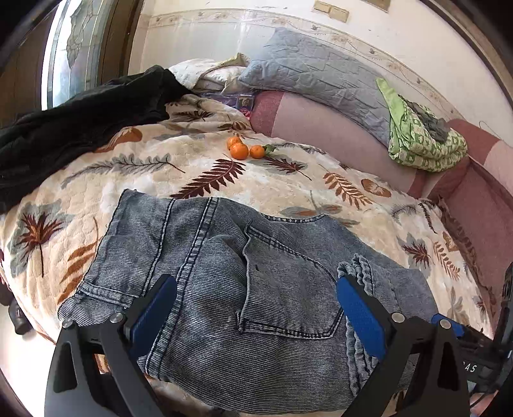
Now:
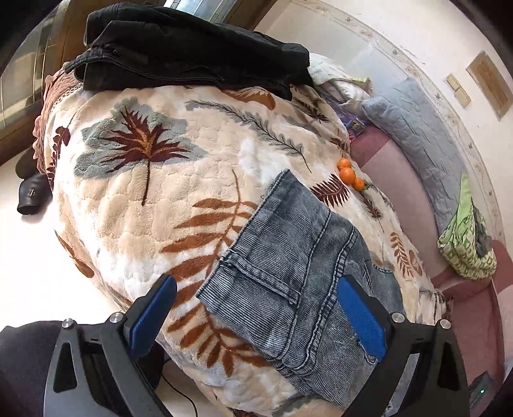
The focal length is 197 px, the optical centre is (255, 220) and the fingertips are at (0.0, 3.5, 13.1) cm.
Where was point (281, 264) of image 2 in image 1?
[116, 276]
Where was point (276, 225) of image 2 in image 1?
[114, 244]
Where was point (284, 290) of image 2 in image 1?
[116, 297]
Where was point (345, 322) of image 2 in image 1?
[211, 311]
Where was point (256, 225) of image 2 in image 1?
[101, 252]
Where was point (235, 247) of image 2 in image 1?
[85, 277]
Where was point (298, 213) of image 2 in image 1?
[134, 222]
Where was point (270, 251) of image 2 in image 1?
[108, 268]
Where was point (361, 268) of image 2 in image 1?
[236, 236]
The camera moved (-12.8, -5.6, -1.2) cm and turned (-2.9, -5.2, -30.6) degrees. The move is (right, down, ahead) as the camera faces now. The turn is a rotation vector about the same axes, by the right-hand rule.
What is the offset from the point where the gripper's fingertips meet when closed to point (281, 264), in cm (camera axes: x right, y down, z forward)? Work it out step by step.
In image 1: (116, 276)
Lens distortion: too large to triangulate
Depth by eye ~ 15.0 cm
Right of the camera = (x - centre x) * depth / focal length = (281 - 255) * 15.0 / 197 = 2.0 cm
Down from the camera = (y - centre y) * depth / focal length = (264 - 220) * 15.0 / 197 = 3.4 cm
Offset = (right, down, depth) - fingertips = (2.0, 3.4, 15.0) - (0.0, 3.5, 13.1) = (2.0, -0.1, 1.9) cm
Between the fingers? no
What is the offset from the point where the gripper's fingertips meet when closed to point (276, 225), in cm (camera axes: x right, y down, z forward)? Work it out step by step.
In image 1: (114, 244)
Lens distortion: too large to triangulate
Depth by eye ~ 17.1 cm
Right of the camera = (x - centre x) * depth / focal length = (276 - 255) * 17.1 / 197 = 1.8 cm
Down from the camera = (y - centre y) * depth / focal length = (225 - 220) * 17.1 / 197 = 0.4 cm
Offset = (right, down, depth) - fingertips = (1.8, 0.4, 17.1) - (0.0, 3.5, 13.1) = (1.8, -3.1, 4.0) cm
Between the fingers? no
